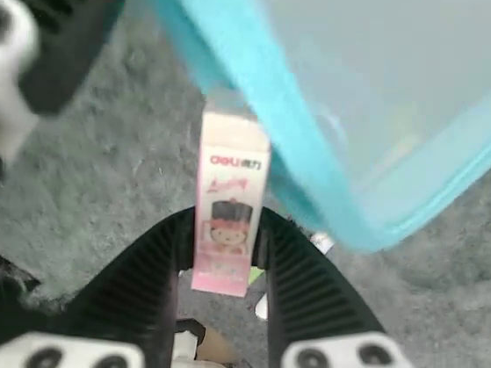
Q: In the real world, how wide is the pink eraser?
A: 1.8 centimetres.
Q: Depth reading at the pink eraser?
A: 11.1 centimetres.
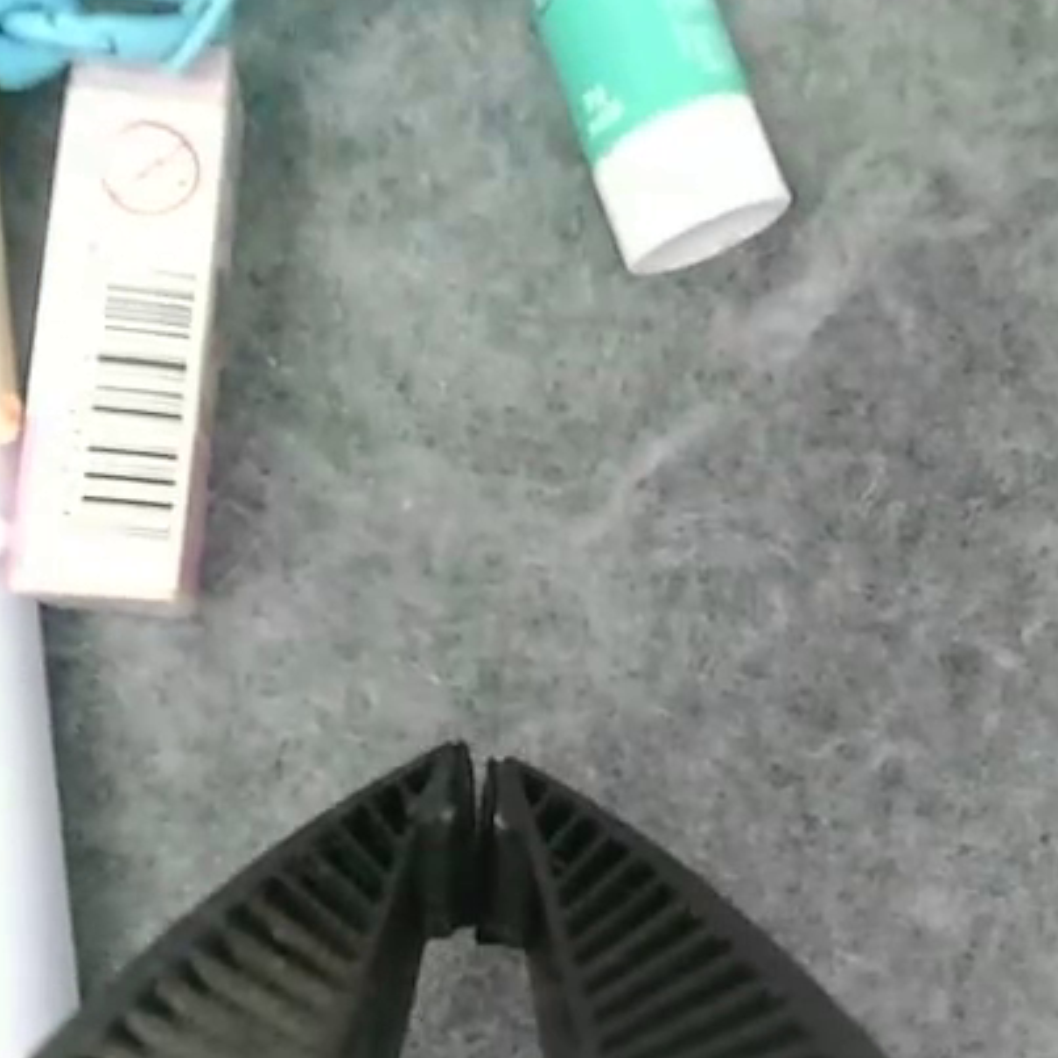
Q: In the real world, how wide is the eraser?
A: 2.0 centimetres.
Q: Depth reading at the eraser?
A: 14.1 centimetres.
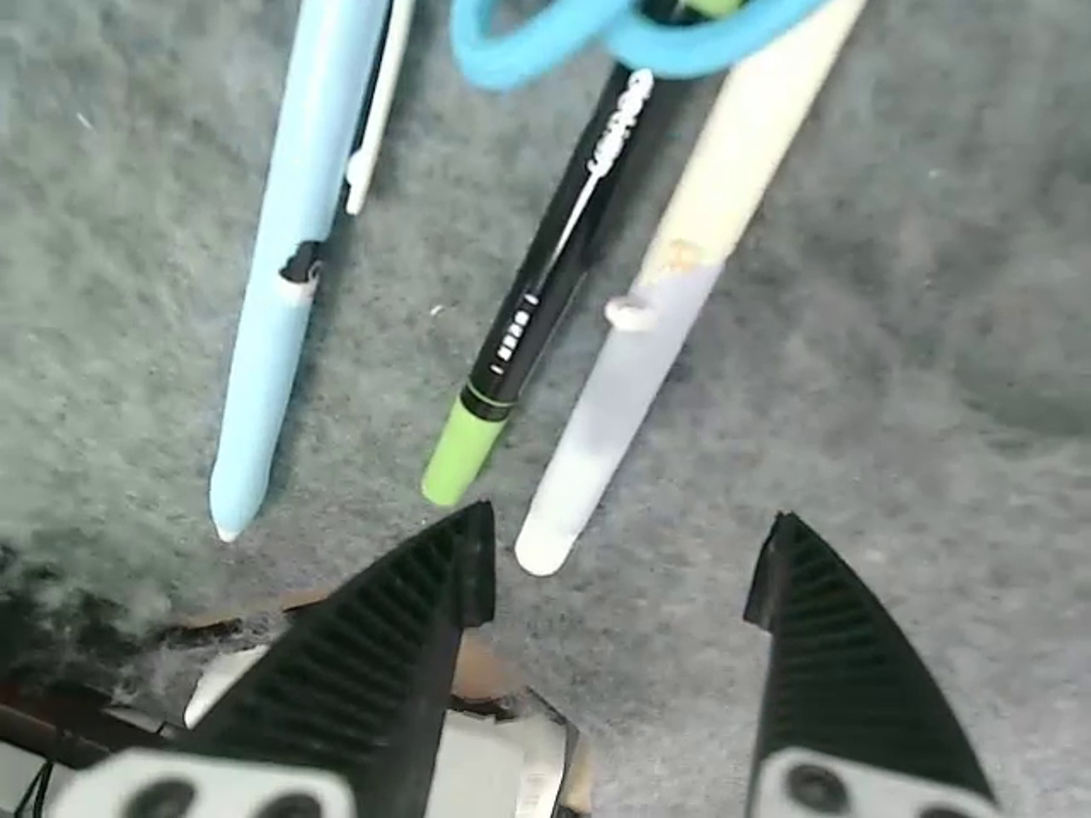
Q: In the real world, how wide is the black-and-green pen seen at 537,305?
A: 1.1 centimetres.
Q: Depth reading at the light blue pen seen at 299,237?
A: 13.1 centimetres.
